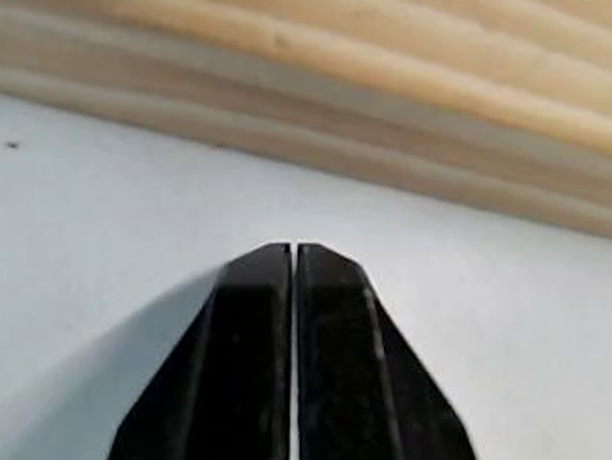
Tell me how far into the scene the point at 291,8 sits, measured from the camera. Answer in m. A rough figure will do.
0.08
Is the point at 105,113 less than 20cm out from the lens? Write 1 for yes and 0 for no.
1
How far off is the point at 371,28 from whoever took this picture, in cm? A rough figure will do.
8
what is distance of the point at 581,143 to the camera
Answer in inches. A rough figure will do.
4
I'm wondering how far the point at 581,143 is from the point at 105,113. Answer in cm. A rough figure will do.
8
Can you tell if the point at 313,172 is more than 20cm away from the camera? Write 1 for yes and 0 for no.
0
